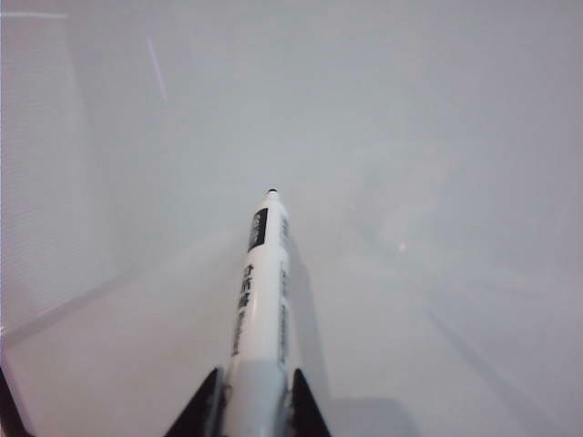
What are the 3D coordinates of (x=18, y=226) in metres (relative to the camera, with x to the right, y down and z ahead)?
(-0.298, 0.010, 0.446)

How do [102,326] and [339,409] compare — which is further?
[102,326]

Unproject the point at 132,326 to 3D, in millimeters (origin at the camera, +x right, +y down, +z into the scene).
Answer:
(-161, 107, 407)

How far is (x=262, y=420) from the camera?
0.084 metres

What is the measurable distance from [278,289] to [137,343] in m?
0.335

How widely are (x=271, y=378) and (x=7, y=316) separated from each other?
558 millimetres

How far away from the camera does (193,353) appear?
1.219ft

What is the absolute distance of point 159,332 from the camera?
38.9 centimetres

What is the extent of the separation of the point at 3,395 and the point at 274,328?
0.643m

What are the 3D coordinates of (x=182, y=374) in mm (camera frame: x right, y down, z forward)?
(-104, 144, 381)

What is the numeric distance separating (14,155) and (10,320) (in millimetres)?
232

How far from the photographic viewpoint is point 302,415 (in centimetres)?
8.1

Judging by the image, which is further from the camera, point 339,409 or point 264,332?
point 339,409

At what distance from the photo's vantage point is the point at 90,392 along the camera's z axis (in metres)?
0.472

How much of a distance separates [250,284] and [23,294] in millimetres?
482

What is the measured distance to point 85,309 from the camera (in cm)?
44.1

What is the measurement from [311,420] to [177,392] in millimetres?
357

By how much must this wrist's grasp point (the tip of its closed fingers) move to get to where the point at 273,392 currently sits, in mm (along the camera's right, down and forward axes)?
(4, 1, -5)

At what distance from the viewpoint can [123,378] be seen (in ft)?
1.426

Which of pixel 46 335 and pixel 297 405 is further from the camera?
pixel 46 335

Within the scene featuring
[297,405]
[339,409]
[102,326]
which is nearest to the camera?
[297,405]

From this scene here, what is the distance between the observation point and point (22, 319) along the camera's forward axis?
50.6cm

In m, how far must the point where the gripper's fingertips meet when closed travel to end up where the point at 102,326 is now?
0.396

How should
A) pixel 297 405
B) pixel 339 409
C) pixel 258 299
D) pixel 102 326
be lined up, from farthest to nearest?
pixel 102 326 > pixel 339 409 > pixel 258 299 > pixel 297 405

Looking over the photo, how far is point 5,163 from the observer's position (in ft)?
1.353
